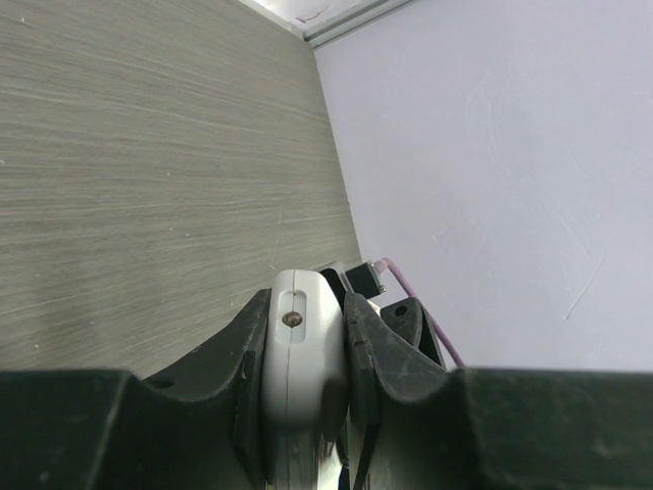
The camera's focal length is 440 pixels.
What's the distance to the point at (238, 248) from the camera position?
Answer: around 51.3 centimetres
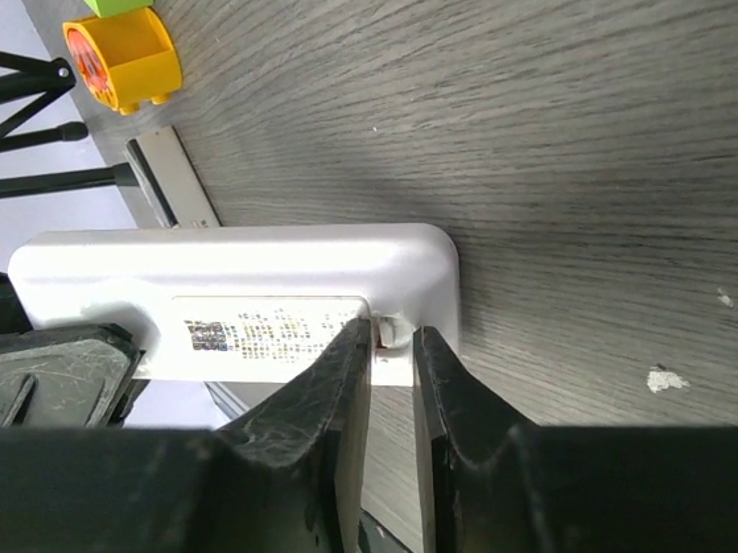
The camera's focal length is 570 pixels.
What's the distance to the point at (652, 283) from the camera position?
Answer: around 10.6 centimetres
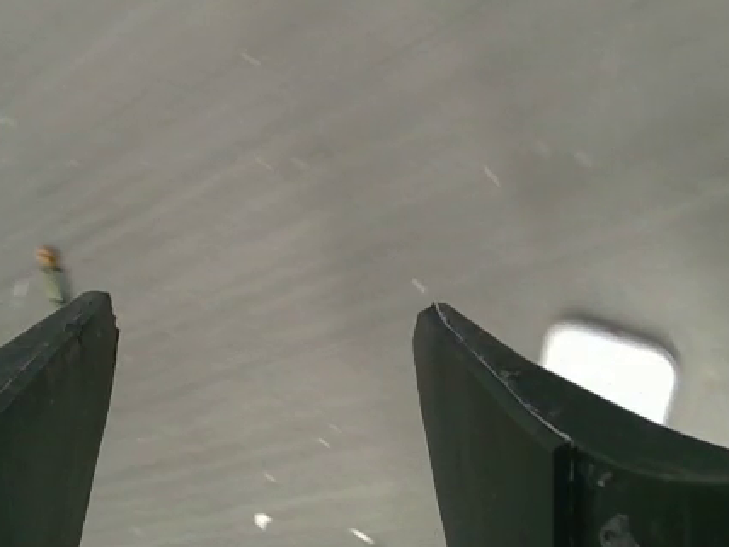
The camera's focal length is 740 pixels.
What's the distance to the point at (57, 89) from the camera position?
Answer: around 46.4 centimetres
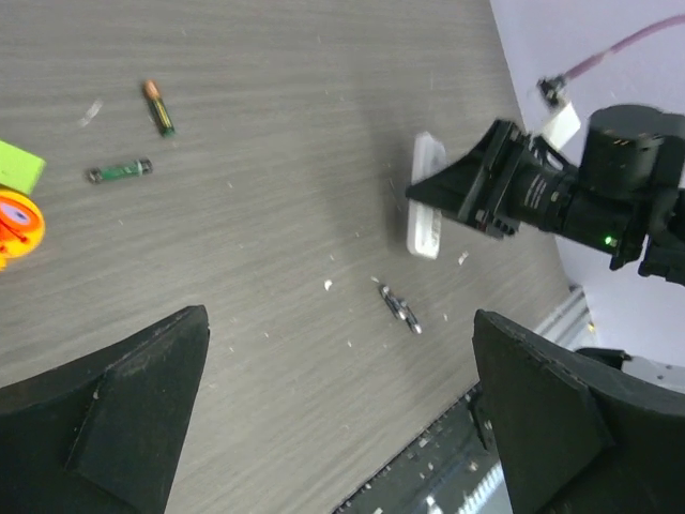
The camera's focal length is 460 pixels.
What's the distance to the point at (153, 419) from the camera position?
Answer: around 10.6 centimetres
